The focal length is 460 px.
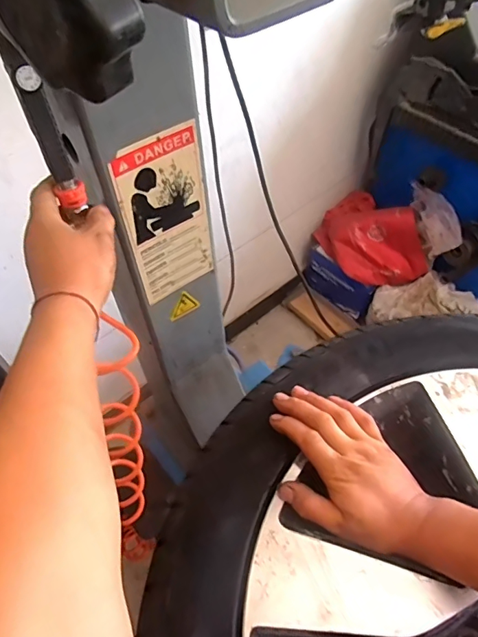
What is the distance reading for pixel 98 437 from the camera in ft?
0.923

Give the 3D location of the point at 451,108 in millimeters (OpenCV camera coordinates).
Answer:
(535, -528, 1170)

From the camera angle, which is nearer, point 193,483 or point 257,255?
point 193,483

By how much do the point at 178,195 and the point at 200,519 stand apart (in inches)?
12.88

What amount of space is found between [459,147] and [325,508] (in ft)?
3.571

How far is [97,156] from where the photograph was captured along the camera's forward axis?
417mm

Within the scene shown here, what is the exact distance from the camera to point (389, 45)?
45.26 inches

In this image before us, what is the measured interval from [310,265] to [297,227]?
0.141 meters

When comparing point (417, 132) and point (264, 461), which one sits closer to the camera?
point (264, 461)

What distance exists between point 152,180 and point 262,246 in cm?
101.4

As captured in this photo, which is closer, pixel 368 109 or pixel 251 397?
pixel 251 397

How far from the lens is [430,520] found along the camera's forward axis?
1.221 feet

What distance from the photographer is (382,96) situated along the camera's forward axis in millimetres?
1267

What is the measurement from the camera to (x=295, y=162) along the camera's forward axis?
136.4 centimetres

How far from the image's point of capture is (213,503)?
0.425 metres

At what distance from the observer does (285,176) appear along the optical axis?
4.524 ft

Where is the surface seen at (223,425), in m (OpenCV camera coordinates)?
(-0.016, 0.110, 0.475)

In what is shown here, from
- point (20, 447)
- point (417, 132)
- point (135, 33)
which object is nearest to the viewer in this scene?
point (135, 33)

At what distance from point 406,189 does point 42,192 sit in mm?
1264

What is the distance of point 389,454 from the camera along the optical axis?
44.4 centimetres

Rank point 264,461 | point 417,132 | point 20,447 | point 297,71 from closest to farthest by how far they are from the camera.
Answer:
point 20,447 → point 264,461 → point 297,71 → point 417,132

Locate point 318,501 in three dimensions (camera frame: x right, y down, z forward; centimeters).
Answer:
(6.9, 16.0, 40.6)

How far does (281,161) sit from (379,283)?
48.5 cm
